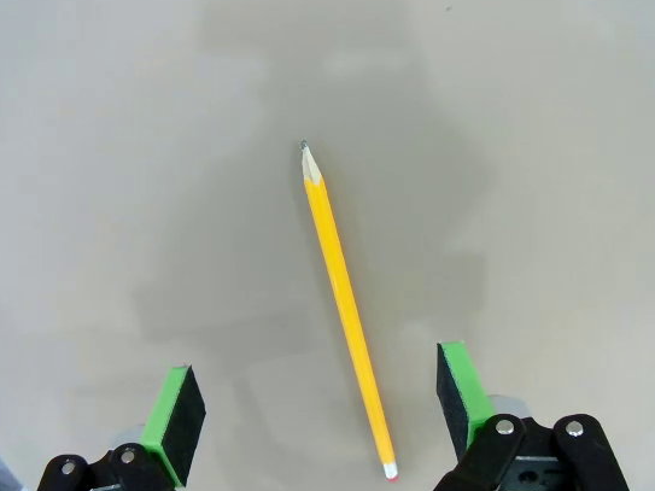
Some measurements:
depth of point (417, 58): 0.154 m
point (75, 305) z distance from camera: 0.188 m
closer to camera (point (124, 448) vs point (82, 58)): point (124, 448)
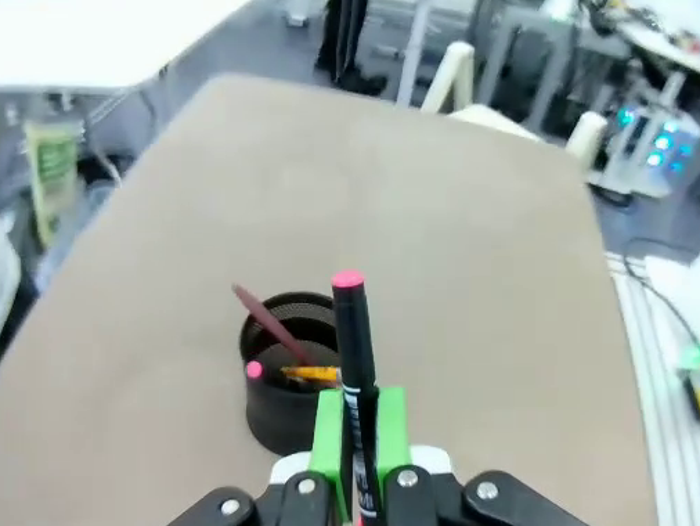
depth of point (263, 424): 0.335 m
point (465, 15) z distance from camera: 3.579 m
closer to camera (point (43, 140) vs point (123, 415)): point (123, 415)
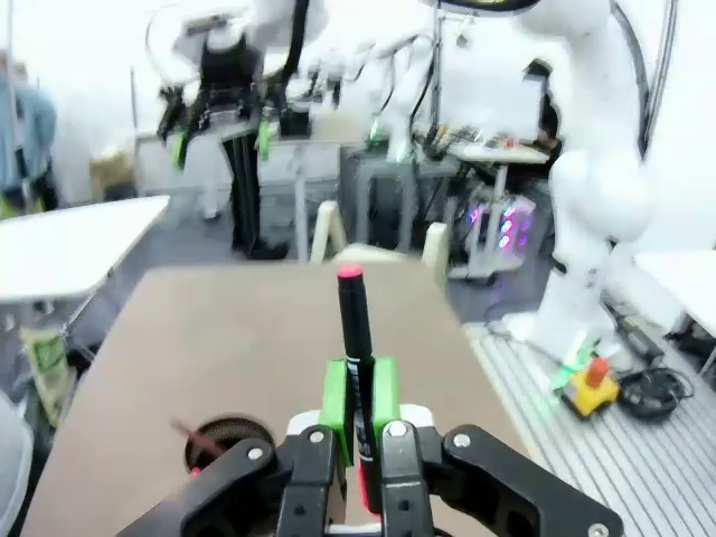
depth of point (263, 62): 0.459 m
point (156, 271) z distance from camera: 0.795 m
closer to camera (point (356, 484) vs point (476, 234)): point (356, 484)
